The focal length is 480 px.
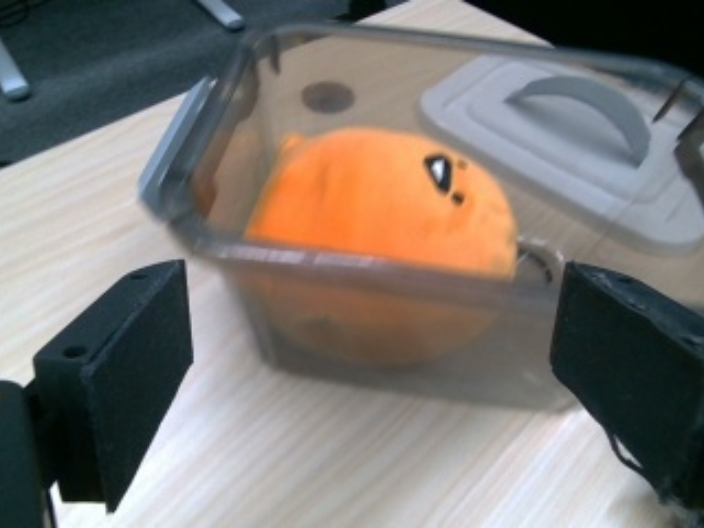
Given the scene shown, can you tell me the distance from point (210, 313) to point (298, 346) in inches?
2.71

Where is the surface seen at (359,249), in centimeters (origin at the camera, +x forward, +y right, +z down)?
(20.5, 0.3, -0.6)

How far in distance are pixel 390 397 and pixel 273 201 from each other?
0.126 m

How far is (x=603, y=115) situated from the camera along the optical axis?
10.61 inches

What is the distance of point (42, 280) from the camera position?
29.4cm

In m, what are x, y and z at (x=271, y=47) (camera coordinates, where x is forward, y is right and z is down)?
(0.251, -0.043, -0.116)

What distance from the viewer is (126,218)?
1.084 feet

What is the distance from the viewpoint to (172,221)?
0.545ft

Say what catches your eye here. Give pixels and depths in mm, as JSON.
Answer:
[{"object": "box", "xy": [392, 320], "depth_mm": 208}]

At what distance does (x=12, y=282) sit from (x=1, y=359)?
0.056m

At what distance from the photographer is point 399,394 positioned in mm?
269

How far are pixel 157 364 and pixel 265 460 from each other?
0.181 meters

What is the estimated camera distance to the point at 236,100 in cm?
22.4

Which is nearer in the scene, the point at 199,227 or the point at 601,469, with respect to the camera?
the point at 199,227

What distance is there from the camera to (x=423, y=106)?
27.8 cm

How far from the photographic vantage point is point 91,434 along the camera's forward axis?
6.3 centimetres

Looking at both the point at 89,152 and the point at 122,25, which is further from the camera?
the point at 122,25

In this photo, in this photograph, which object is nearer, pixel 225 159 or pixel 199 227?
pixel 199 227
